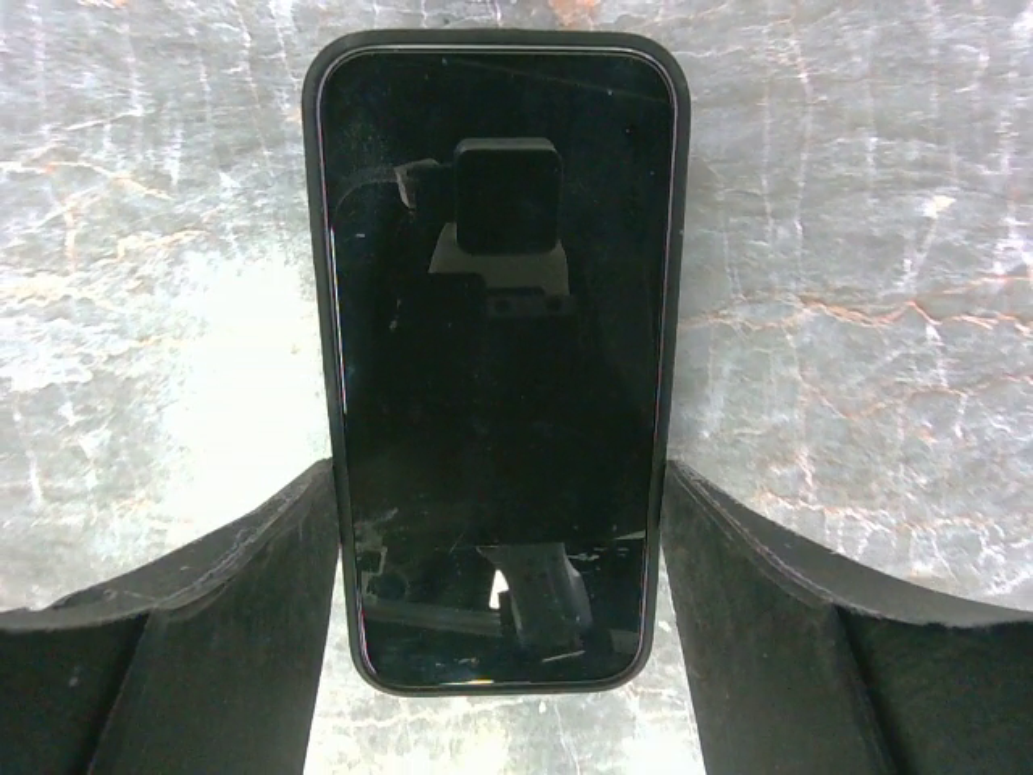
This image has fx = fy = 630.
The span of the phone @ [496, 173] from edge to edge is 7.5 cm.
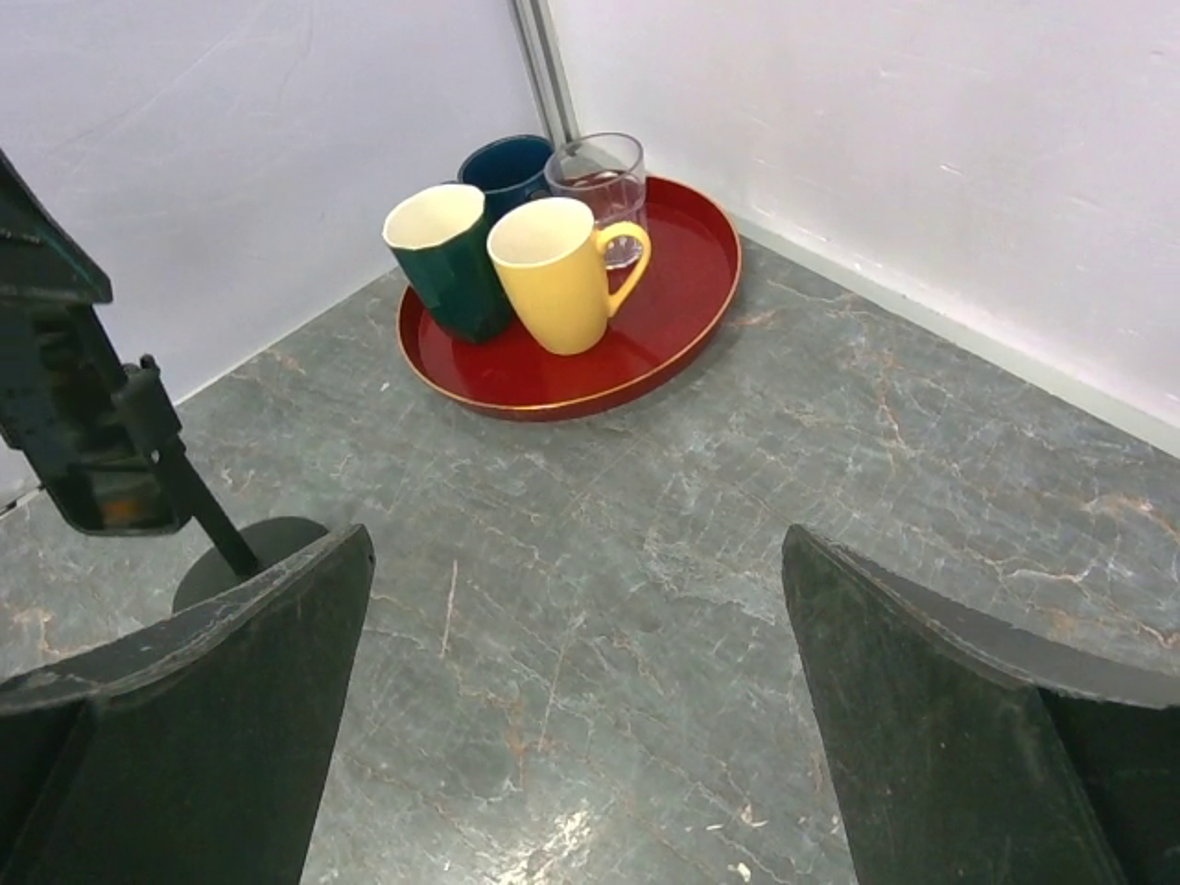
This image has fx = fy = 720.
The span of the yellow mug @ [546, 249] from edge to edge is 11.4 cm.
